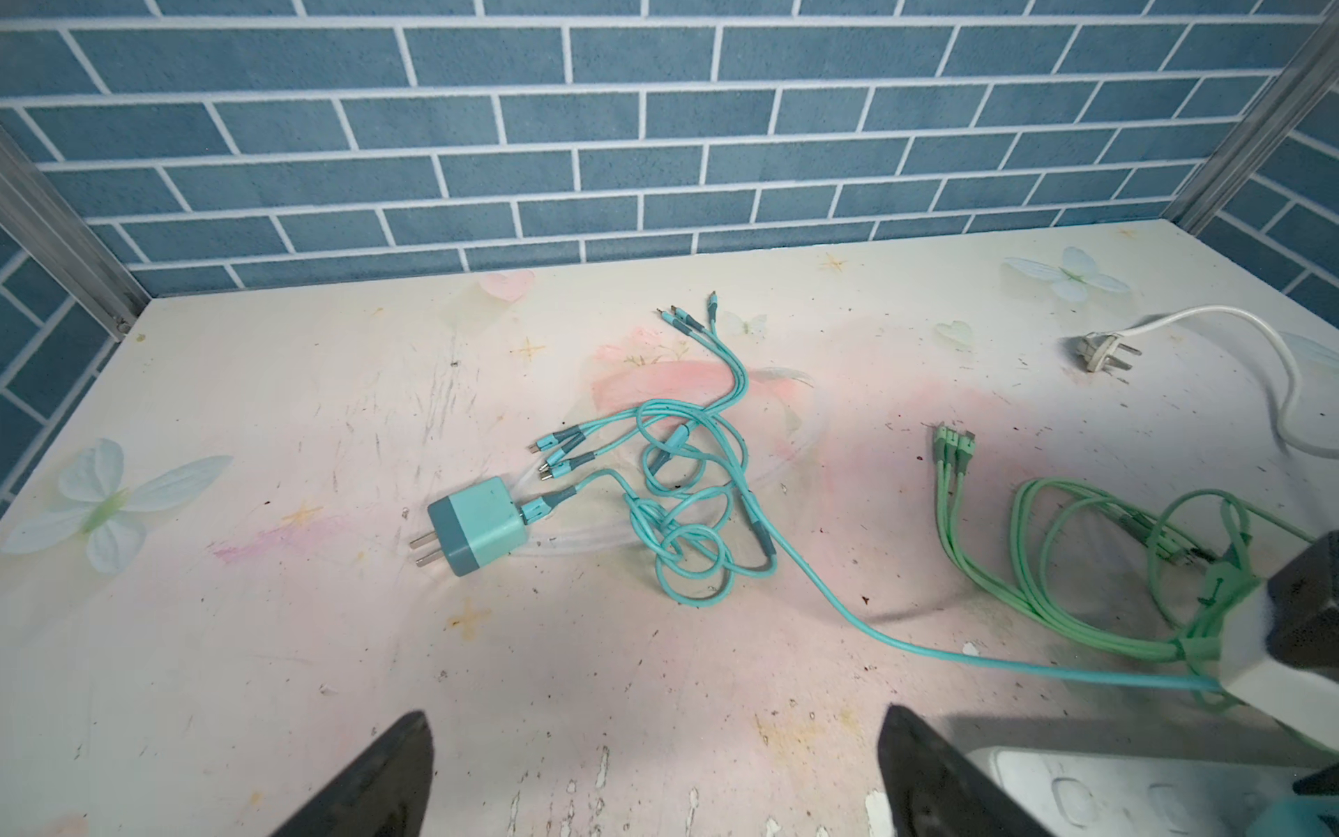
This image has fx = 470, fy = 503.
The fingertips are 16 centimeters off the work surface.
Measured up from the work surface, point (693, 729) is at 0 centimeters.
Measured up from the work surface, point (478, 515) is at 3 centimeters.
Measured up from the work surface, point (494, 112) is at 12 centimeters.
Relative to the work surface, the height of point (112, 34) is 17 centimeters.
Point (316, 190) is 6 centimeters above the work surface.
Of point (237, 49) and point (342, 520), point (342, 520) is lower.
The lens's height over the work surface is 27 centimeters.
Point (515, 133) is 10 centimeters above the work surface.
